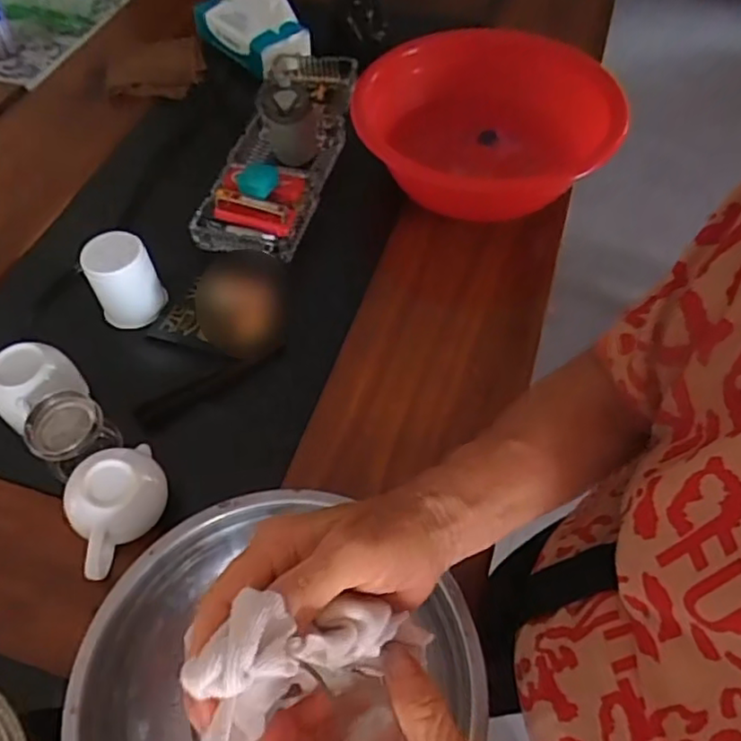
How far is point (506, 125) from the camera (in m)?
0.733
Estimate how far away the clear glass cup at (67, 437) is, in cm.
56.2
